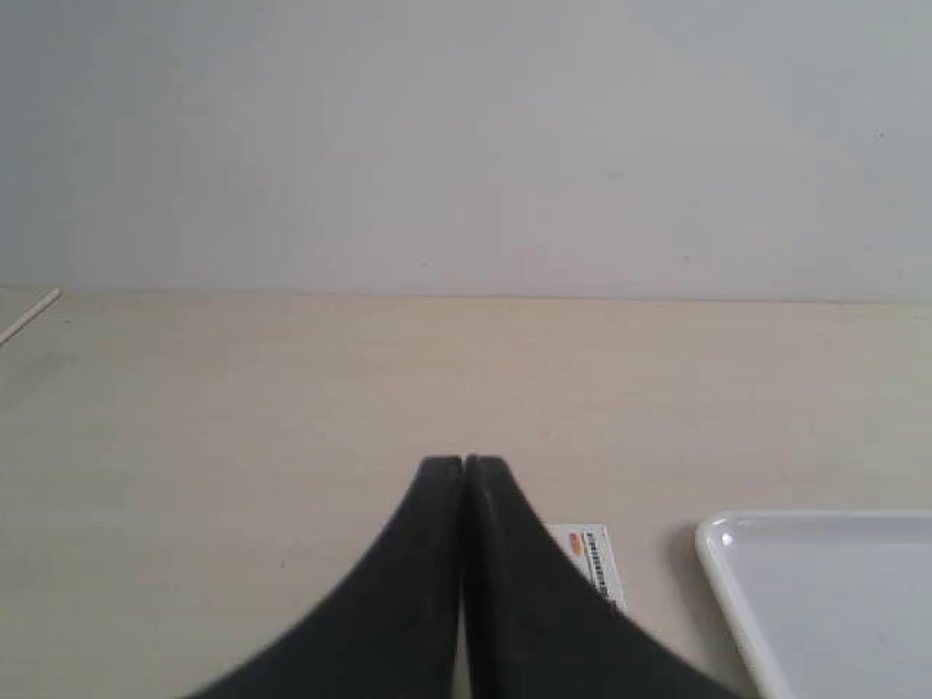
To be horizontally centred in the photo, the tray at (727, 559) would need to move left.
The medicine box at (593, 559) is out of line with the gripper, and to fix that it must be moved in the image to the left.
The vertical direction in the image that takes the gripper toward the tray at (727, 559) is down.
